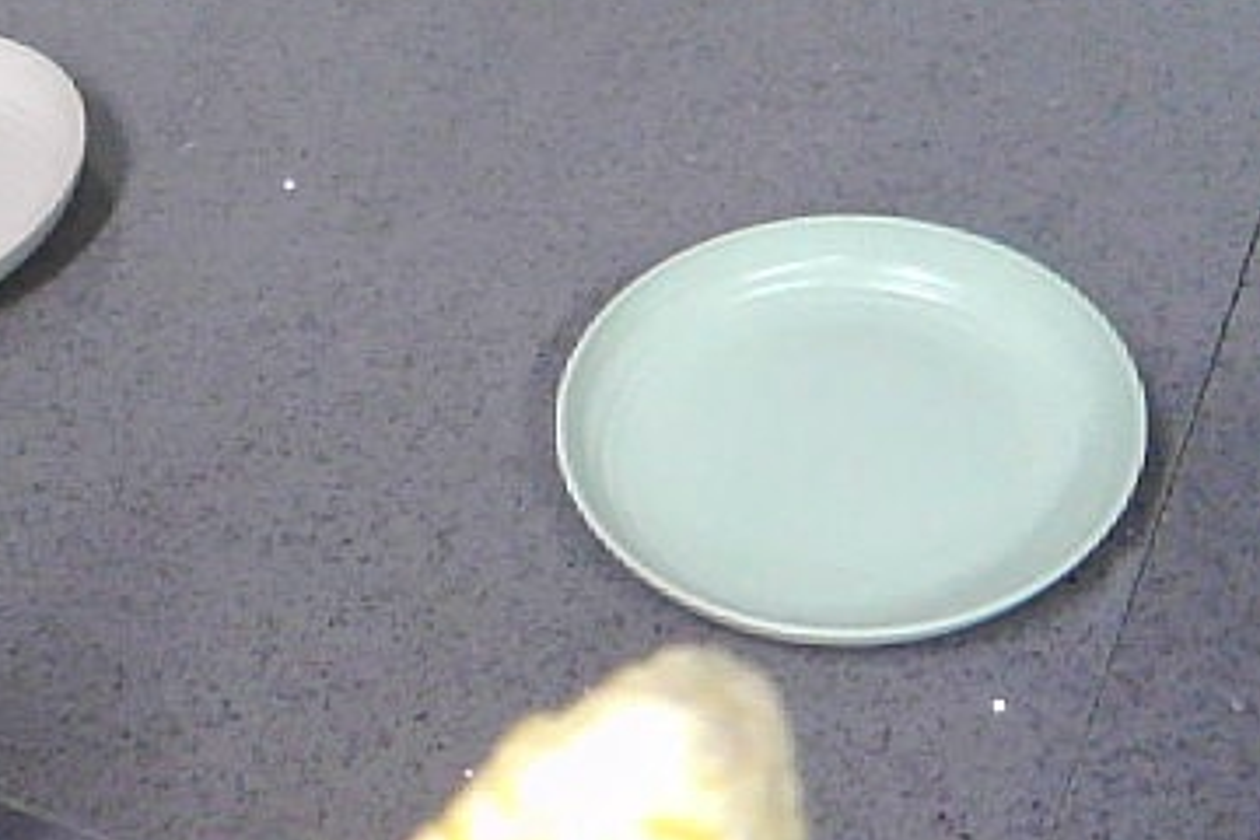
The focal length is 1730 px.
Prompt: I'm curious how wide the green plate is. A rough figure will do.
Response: Roughly 19cm.

